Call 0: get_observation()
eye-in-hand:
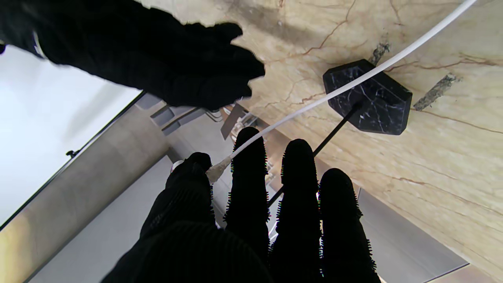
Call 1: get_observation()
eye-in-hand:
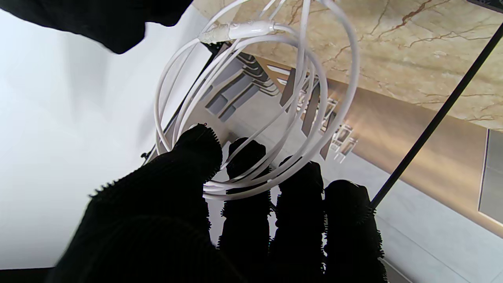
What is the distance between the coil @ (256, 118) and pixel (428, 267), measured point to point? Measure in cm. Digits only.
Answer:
56.3
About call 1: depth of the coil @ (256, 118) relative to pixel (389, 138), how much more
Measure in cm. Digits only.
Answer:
28.5
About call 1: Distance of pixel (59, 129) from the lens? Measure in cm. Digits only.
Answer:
110.8
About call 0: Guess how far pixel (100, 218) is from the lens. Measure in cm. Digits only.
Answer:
75.9
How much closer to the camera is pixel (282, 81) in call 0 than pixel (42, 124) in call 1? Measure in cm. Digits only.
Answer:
70.6
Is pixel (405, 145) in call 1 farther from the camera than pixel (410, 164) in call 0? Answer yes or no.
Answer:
Yes
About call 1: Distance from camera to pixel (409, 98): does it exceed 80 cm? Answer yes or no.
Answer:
No
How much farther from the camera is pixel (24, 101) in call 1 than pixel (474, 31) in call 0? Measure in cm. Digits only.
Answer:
86.2
